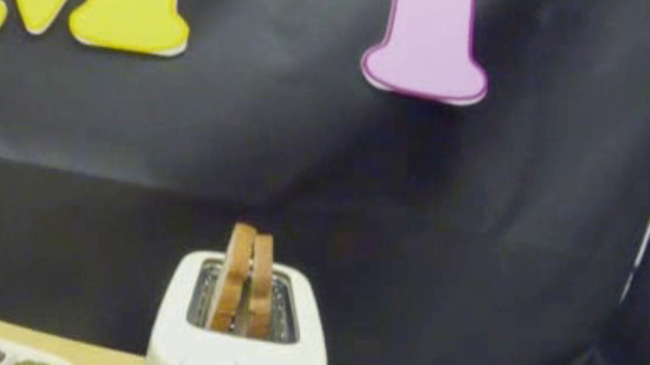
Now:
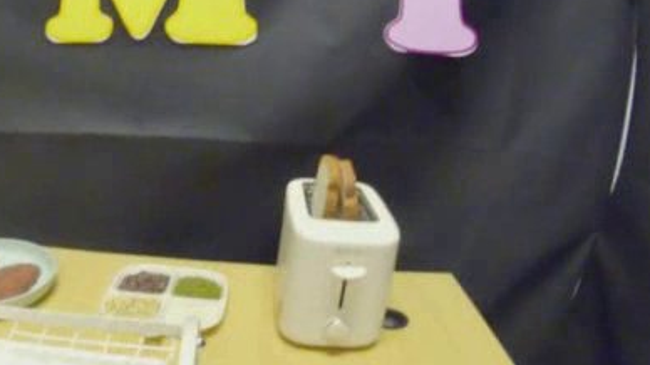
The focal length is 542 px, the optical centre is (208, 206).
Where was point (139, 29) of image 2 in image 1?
[38, 20]
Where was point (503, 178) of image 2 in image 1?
[491, 272]
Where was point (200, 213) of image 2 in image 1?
[79, 274]
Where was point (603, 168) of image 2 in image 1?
[616, 272]
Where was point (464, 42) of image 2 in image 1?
[469, 86]
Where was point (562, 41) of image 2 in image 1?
[594, 98]
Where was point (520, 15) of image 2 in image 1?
[543, 63]
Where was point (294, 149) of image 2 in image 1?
[214, 206]
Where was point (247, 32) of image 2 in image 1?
[174, 39]
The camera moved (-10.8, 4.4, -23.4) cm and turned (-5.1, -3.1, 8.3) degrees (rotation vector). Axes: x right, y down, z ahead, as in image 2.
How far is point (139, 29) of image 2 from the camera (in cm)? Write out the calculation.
In image 1: (38, 20)
Lens distortion: too large to triangulate
Depth by eye ≈ 81.6 cm
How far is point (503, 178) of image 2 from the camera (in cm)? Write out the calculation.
In image 1: (491, 272)
Lens distortion: too large to triangulate
Depth by eye ≈ 85.4 cm
